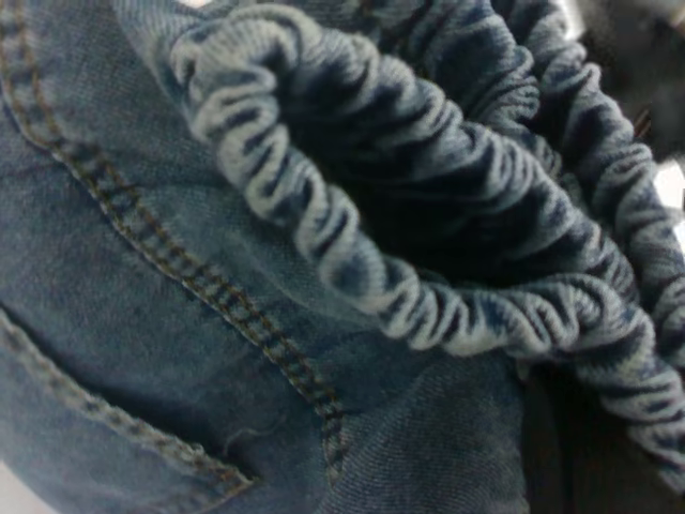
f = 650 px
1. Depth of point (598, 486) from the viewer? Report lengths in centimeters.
8.7 centimetres
